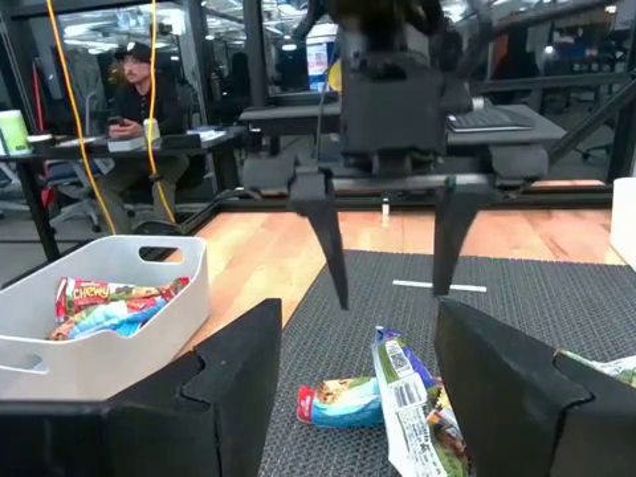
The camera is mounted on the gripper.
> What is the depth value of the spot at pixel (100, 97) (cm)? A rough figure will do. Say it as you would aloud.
three hundred five centimetres
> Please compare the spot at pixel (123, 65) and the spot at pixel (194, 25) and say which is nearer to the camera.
the spot at pixel (123, 65)
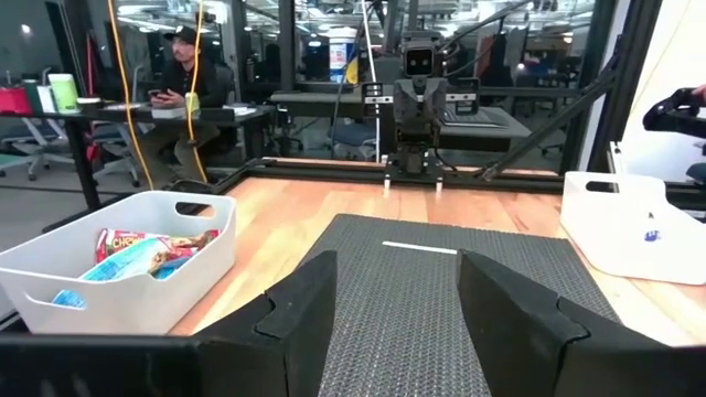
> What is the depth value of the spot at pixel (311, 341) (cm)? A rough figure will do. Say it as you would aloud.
eight centimetres
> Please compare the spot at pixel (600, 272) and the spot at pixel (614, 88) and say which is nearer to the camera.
the spot at pixel (600, 272)
